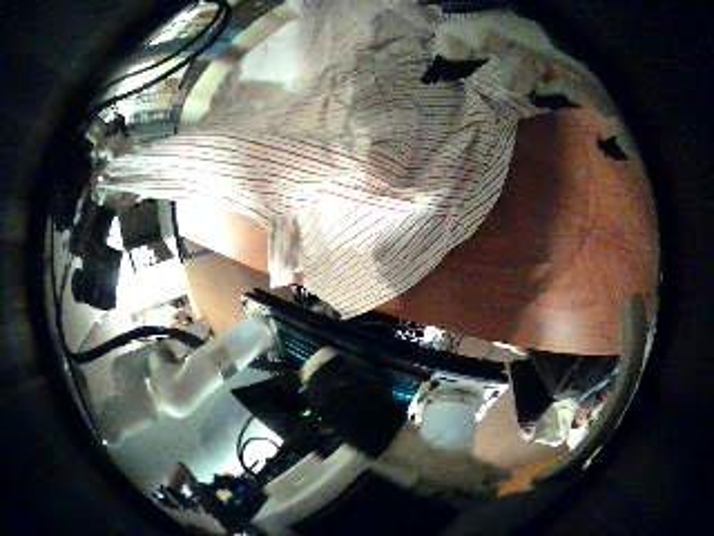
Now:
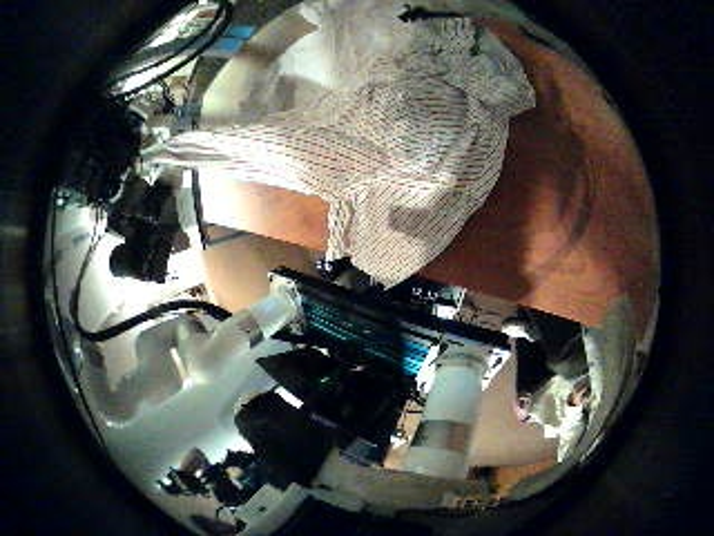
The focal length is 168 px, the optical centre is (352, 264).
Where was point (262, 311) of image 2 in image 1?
[233, 340]
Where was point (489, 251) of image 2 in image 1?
[493, 288]
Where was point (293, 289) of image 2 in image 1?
[267, 316]
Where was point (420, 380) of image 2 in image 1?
[411, 413]
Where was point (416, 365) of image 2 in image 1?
[405, 400]
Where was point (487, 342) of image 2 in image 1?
[482, 376]
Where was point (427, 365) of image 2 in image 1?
[417, 400]
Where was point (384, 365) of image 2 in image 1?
[370, 398]
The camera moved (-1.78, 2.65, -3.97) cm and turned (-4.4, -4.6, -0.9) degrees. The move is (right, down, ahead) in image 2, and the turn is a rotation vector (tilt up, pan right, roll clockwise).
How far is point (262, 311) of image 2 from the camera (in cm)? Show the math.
Match in image 1: (233, 340)
Lens distortion: too large to triangulate
Estimated depth ≈ 37.9 cm
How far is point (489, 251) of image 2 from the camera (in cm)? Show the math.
Match in image 1: (493, 288)
Lens distortion: too large to triangulate
Estimated depth ≈ 14.0 cm
